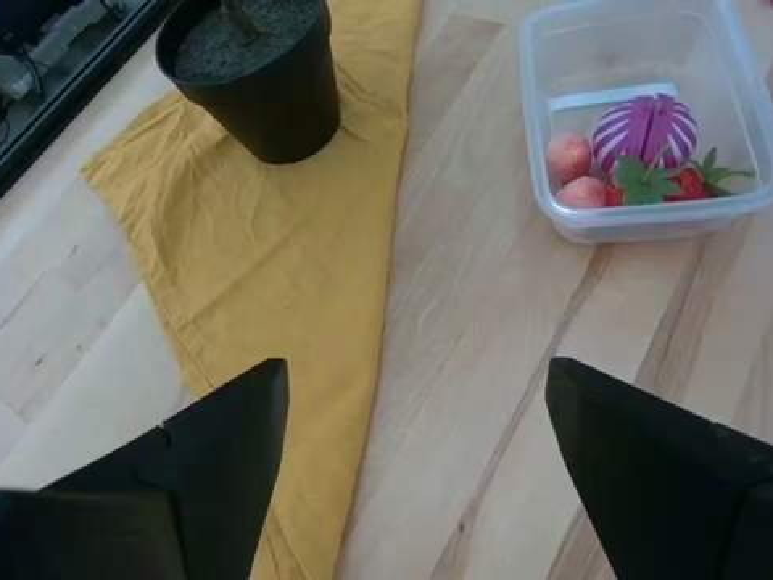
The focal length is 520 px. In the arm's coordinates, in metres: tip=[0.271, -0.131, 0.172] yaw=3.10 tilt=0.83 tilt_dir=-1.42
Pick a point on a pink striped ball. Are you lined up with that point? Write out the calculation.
Pink striped ball: at (648, 123)
Spot straight below the gripper: (469, 483)
Error right in the image ≈ 0.117 m
Error up in the image ≈ 0.183 m
Image right, in the arm's axes = (cos(yaw), sin(yaw)) = (cos(3.10), sin(3.10)) = (-0.999, 0.042)
Image up, in the arm's axes = (-sin(yaw), cos(yaw)) = (-0.042, -0.999)
Move = error right × image right + error up × image up = 0.117 × (-0.999, 0.042) + 0.183 × (-0.042, -0.999) = (-0.125, -0.178) m
Target = tip + move = (0.271, -0.131) + (-0.125, -0.178) = (0.146, -0.309) m
Length of the move = √((-0.125)² + (-0.178)²) = 0.218 m
Lined up (within 0.02 m)? 0.218 ≥ 0.02, so no
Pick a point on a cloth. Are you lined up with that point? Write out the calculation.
Cloth: at (261, 239)
Spot straight below the gripper: (469, 483)
Error right in the image ≈ -0.132 m
Error up in the image ≈ 0.171 m
Image right, in the arm's axes = (cos(yaw), sin(yaw)) = (cos(3.10), sin(3.10)) = (-0.999, 0.042)
Image up, in the arm's axes = (-sin(yaw), cos(yaw)) = (-0.042, -0.999)
Move = error right × image right + error up × image up = -0.132 × (-0.999, 0.042) + 0.171 × (-0.042, -0.999) = (0.125, -0.176) m
Target = tip + move = (0.271, -0.131) + (0.125, -0.176) = (0.396, -0.307) m
Length of the move = √(0.125² + (-0.176)²) = 0.216 m
Lined up (within 0.02 m)? 0.216 ≥ 0.02, so no
